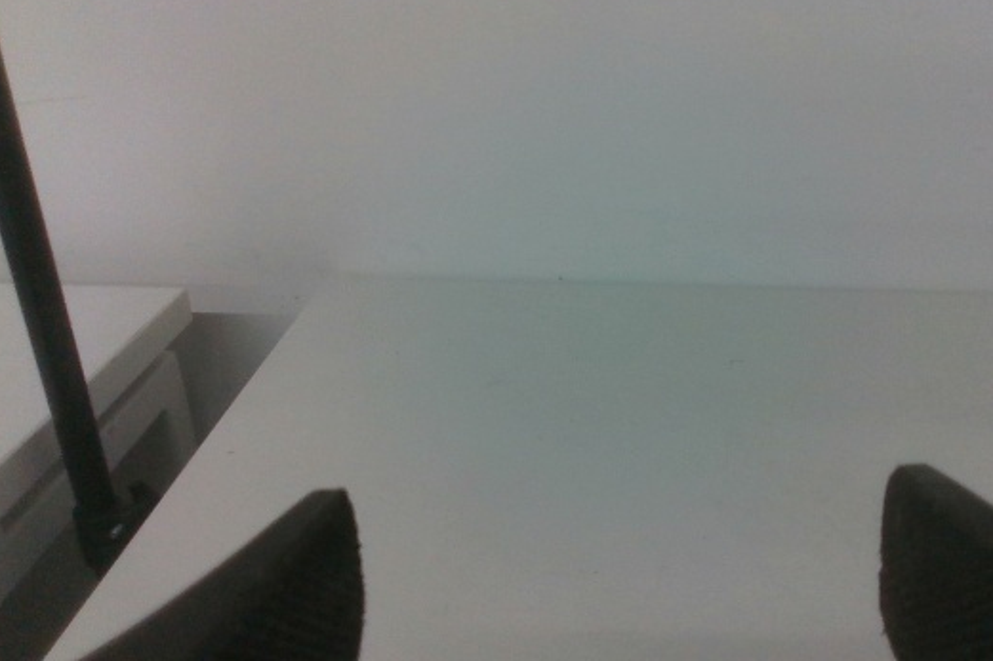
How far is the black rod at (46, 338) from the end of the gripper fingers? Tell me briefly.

Measured from the fingertips, the black rod at (46, 338) is 428 millimeters away.

